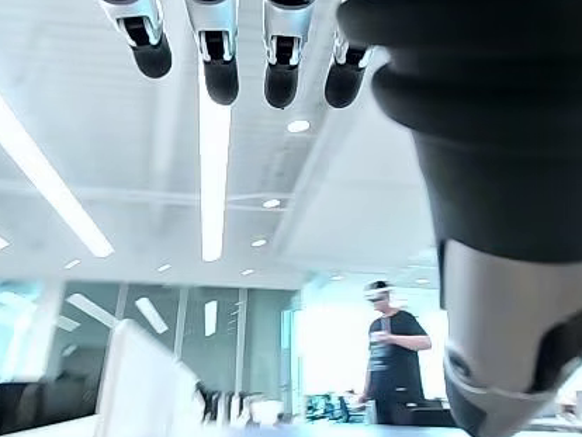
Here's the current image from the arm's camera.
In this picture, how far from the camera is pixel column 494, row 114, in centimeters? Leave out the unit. 6.5
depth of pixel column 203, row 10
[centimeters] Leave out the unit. 14.0
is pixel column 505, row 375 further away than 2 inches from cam Yes.
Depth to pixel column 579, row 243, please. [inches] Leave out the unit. 3.6
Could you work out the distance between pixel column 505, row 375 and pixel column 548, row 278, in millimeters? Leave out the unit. 44
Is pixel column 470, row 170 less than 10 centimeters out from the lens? Yes.
